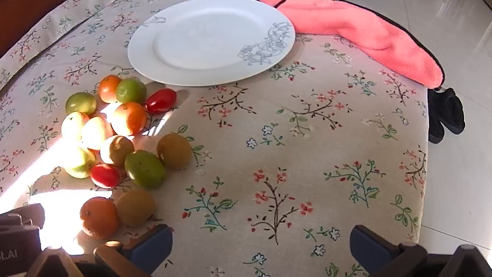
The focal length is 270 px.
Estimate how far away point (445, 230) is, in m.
0.557
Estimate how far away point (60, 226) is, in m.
0.184
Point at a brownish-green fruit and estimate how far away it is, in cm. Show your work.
Pixel: (173, 150)
Endpoints: (162, 161), (187, 140)
Apparent size = sqrt((187 - 162)**2 + (161 - 140)**2) = 33 px
Real size ~ 2.6 cm
Depth = focal length * real size / apparent size = 270 * 2.6 / 33 = 21.3 cm
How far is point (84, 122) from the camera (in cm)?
21.8
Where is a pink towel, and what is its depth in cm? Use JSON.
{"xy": [379, 37], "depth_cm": 30.8}
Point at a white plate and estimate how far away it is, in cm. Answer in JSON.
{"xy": [208, 40], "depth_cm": 30.8}
